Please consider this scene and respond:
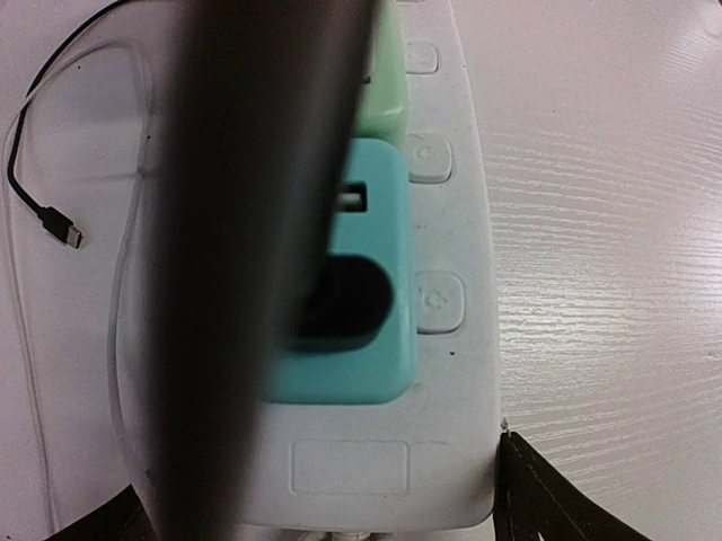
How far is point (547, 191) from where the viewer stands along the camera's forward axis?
0.449ft

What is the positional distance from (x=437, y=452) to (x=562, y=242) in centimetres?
9.2

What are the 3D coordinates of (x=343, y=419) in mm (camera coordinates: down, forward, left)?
(38, 89, 2)

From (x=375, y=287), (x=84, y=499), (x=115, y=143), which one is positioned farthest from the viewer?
(x=115, y=143)

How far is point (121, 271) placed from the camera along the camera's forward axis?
0.133 metres

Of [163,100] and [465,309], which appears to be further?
[163,100]

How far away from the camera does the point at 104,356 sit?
124mm

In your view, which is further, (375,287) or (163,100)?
(163,100)

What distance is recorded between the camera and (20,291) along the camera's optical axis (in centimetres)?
13.2

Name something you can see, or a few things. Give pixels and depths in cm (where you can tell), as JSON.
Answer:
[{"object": "teal plug", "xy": [361, 293], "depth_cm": 8.3}, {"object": "dark blurred band", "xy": [249, 224]}]

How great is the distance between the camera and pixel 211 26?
0.165 metres

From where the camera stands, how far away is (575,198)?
136mm

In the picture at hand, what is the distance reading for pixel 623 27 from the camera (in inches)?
6.53

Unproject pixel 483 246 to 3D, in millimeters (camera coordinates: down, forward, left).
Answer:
(-5, 101, -37)

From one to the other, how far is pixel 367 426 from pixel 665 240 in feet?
0.493

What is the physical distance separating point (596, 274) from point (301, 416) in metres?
0.119

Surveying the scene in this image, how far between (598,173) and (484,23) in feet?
0.314

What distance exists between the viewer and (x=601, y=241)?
13.1cm
